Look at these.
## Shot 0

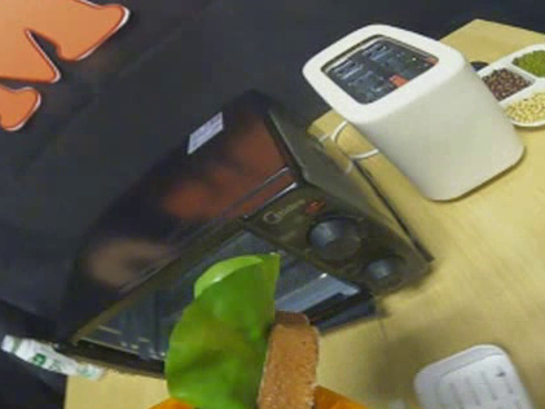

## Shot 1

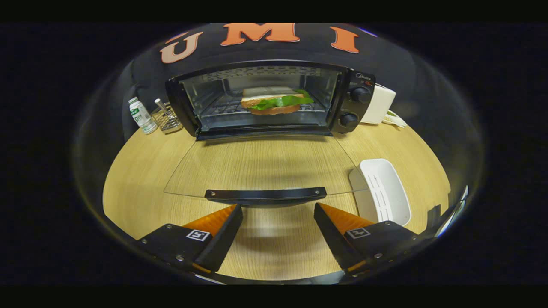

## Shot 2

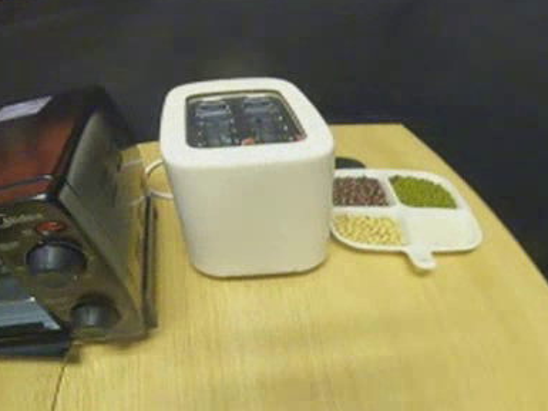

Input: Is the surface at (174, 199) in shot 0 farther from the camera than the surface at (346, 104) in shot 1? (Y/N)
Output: Y
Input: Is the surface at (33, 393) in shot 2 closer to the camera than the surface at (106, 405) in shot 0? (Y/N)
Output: Y
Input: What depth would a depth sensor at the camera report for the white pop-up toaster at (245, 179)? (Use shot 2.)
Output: about 32.4 cm
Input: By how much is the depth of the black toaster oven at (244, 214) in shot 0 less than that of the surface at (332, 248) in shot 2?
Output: 15.3 cm
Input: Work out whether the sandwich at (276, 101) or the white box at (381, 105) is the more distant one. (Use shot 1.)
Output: the white box
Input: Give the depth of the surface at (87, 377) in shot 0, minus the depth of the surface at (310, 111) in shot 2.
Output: 36.7 cm
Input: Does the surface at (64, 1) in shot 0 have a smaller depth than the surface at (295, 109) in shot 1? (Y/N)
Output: N
